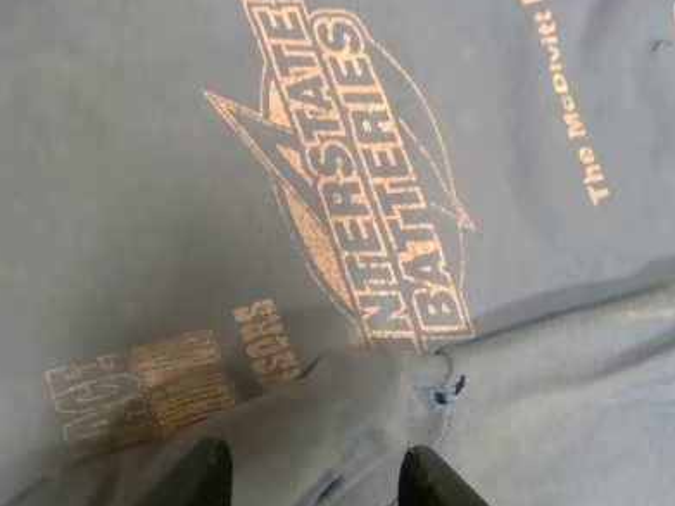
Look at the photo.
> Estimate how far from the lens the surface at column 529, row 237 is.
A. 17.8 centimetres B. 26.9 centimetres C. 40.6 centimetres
A
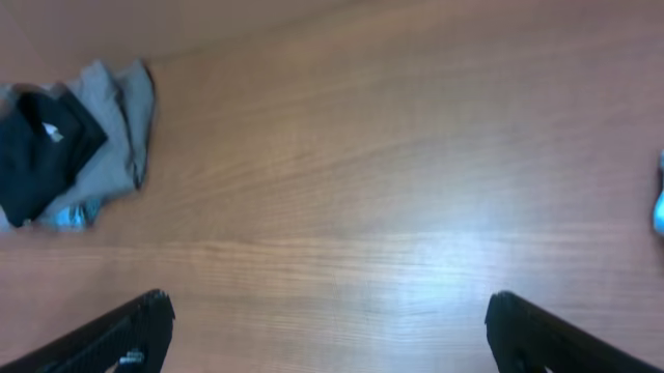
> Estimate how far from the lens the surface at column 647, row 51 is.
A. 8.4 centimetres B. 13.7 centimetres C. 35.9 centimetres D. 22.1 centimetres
C
